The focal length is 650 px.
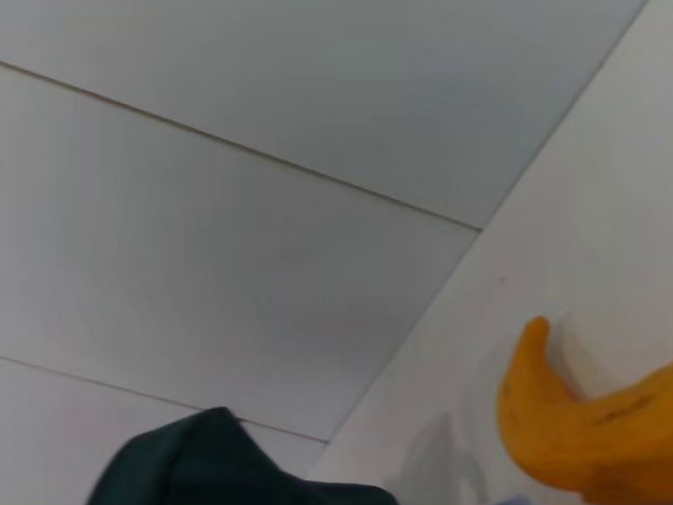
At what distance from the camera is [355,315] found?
1.967 feet

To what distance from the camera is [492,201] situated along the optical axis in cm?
49.4

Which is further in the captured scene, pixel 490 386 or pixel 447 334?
pixel 447 334

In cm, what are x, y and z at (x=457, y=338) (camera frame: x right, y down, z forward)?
(9.3, 6.6, 49.6)

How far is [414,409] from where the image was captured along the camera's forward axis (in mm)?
533

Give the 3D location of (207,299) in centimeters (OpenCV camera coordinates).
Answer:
(-12.1, 4.3, 60.5)

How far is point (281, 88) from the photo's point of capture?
0.444 metres

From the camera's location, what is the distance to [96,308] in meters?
0.630

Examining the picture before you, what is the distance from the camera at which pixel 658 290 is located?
29.1 cm

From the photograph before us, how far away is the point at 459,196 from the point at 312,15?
0.570 ft

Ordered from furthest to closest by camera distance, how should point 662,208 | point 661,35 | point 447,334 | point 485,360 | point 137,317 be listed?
point 137,317
point 447,334
point 485,360
point 661,35
point 662,208

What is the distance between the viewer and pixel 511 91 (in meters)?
0.431

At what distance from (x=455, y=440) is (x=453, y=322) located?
0.104 meters

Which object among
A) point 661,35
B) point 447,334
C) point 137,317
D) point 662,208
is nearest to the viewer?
point 662,208

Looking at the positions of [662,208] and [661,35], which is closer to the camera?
[662,208]

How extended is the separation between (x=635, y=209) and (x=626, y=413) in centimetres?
13.0

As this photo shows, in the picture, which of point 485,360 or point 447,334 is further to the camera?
point 447,334

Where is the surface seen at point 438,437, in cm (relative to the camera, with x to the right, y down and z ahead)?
(7.4, 13.4, 47.0)

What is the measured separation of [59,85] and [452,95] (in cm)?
27.2

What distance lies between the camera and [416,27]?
407mm

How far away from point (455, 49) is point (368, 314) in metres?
0.264

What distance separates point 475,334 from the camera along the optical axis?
0.465 meters

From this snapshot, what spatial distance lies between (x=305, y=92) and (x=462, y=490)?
0.280 metres
